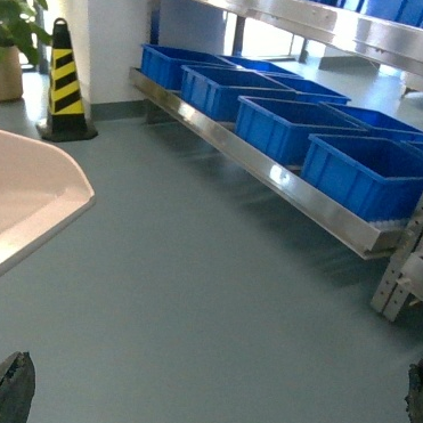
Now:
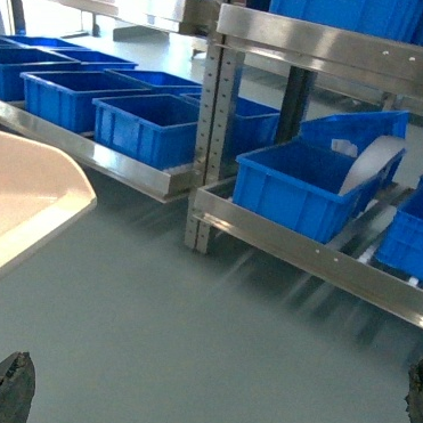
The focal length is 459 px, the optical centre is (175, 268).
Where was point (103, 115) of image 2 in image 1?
[316, 153]
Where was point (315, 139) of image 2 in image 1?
out of view
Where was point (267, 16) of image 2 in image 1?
out of view
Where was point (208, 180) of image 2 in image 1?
[421, 244]
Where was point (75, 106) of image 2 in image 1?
[288, 138]
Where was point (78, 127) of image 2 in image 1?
[284, 158]
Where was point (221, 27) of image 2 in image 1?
out of view
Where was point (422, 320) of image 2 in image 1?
out of view
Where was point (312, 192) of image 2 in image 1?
out of view
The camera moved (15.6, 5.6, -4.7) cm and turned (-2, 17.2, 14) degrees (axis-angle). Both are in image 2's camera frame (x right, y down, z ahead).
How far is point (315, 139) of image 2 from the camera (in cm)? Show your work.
Same point in image 1: out of view, so can't triangulate
Estimated depth ≈ 172.0 cm
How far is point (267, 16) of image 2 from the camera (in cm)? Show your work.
Same point in image 1: out of view, so can't triangulate
Estimated depth ≈ 110.4 cm
